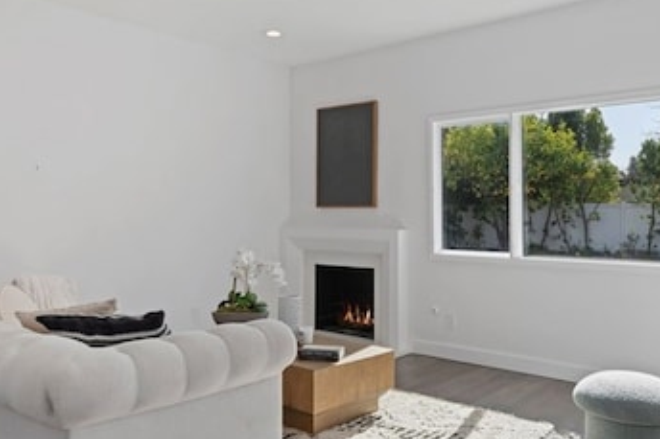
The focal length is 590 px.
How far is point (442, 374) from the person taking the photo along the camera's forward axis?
14.4 ft

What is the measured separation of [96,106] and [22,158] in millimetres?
700

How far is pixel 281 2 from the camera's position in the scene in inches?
167

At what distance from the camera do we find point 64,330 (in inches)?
85.9

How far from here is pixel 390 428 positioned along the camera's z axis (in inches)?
129

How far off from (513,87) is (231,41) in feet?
8.10

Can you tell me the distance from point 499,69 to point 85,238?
3.45m

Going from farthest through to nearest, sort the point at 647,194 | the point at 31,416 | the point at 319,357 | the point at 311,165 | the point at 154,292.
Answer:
the point at 311,165
the point at 154,292
the point at 647,194
the point at 319,357
the point at 31,416

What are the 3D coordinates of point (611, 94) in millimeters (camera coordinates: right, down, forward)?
(1959, -868, 3994)

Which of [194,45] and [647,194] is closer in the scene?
[647,194]

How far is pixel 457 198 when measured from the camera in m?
4.95

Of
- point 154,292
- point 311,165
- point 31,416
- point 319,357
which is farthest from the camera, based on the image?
point 311,165

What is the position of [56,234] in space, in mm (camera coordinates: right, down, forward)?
(-1977, 108, 4406)

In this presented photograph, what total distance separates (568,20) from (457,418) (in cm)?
288

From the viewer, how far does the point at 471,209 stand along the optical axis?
16.0 ft

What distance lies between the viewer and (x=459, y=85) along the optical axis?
4.80 metres

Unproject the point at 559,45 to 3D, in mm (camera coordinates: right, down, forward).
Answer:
(1688, -1282, 4228)

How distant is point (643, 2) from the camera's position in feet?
12.5

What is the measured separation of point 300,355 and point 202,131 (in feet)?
8.94

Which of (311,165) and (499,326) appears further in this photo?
(311,165)

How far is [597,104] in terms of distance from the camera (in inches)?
162

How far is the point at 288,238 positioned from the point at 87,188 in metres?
2.03

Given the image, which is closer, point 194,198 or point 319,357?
point 319,357
